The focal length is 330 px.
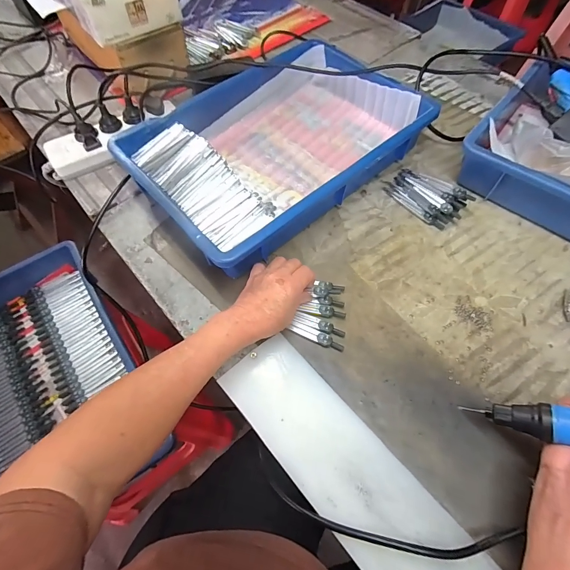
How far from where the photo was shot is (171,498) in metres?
0.409

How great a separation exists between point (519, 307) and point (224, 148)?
1.633ft

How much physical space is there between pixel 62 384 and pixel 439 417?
55.9 cm

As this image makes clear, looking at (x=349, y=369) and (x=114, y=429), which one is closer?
(x=114, y=429)

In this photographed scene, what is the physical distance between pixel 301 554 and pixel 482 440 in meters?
0.237

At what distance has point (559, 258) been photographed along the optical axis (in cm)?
46.3

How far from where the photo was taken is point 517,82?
0.508 m

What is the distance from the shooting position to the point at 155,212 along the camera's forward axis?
20.04 inches

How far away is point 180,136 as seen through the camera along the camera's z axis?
47.5 cm

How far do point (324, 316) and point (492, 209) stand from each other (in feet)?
1.047

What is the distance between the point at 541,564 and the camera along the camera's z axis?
10.33 inches

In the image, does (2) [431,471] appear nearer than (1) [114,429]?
No

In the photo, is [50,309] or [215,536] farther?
[50,309]

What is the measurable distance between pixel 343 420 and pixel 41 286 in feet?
1.931

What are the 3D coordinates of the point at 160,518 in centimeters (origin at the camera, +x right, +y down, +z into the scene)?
(-14.6, 27.5, 39.0)

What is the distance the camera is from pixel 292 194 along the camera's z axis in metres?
0.516

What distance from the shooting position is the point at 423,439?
1.172 ft

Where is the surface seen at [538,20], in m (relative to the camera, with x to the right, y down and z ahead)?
(1.149, -1.198, 1.502)

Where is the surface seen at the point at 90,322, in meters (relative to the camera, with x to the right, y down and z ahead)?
(-0.350, 0.067, 0.597)

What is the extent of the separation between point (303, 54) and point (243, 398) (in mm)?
587

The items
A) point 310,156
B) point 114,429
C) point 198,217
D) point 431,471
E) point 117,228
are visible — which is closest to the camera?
point 114,429

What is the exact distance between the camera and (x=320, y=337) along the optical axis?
404 millimetres

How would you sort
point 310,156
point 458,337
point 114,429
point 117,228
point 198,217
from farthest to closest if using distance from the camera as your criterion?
1. point 310,156
2. point 117,228
3. point 198,217
4. point 458,337
5. point 114,429
